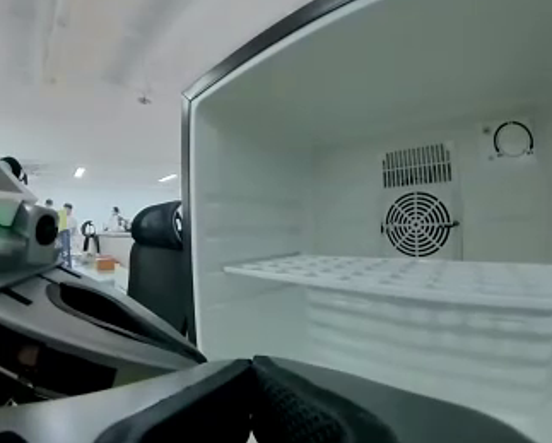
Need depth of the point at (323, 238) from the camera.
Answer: The camera is 16.3 in from the point at (323, 238).
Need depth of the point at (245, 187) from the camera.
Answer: The camera is 13.1 in from the point at (245, 187).
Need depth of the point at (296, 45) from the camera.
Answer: The camera is 7.5 in from the point at (296, 45).
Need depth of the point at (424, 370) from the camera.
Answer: The camera is 11.7 in from the point at (424, 370).
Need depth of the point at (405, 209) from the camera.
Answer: The camera is 12.7 in from the point at (405, 209).
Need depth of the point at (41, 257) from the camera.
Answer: The camera is 4.7 in from the point at (41, 257).
